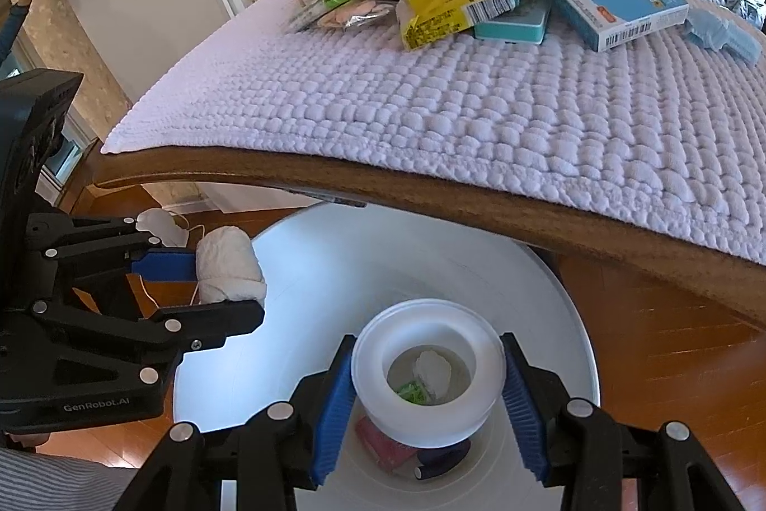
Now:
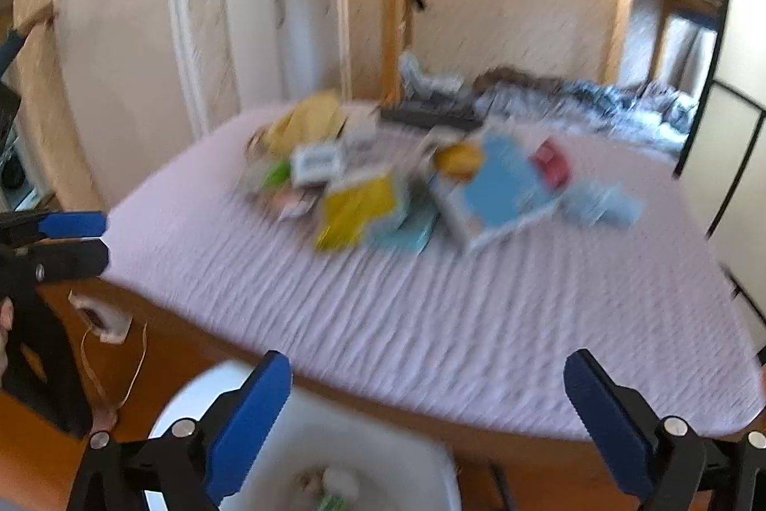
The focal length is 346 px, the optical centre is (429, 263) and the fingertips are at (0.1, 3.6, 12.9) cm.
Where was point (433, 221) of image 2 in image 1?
[547, 17]
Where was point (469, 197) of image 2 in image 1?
out of view
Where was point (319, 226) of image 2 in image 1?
[404, 23]
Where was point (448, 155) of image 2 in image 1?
out of view
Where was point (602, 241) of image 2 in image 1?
[732, 68]
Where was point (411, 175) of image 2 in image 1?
out of view
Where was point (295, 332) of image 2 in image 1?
[383, 128]
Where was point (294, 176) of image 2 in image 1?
out of view
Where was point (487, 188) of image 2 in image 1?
out of view
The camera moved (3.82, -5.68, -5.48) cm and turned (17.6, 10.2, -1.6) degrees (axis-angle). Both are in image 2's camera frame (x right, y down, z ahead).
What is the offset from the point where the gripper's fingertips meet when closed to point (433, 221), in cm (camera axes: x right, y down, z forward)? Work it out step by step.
In image 1: (547, 17)
Lens distortion: too large to triangulate
Estimated depth ~ 26.6 cm
Right of the camera = (x - centre x) * depth / focal length = (433 - 429) * 26.6 / 346 = 0.3 cm
Down from the camera = (y - centre y) * depth / focal length = (221 - 263) * 26.6 / 346 = -3.2 cm
Offset = (right, down, depth) - fingertips = (0.3, -3.2, 26.6) - (0.1, 3.6, 12.9) = (0.2, -6.8, 13.7) cm
Between the fingers? no
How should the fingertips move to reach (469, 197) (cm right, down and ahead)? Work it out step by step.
In image 1: out of view, so can't triangulate
Estimated depth ~ 24.8 cm
Right of the camera = (x - centre x) * depth / focal length = (469 - 429) * 24.8 / 346 = 2.9 cm
Down from the camera = (y - centre y) * depth / focal length = (197 - 263) * 24.8 / 346 = -4.7 cm
Offset = (right, down, depth) - fingertips = (2.9, -4.7, 24.8) - (0.1, 3.6, 12.9) = (2.8, -8.3, 11.9) cm
Between the fingers? no
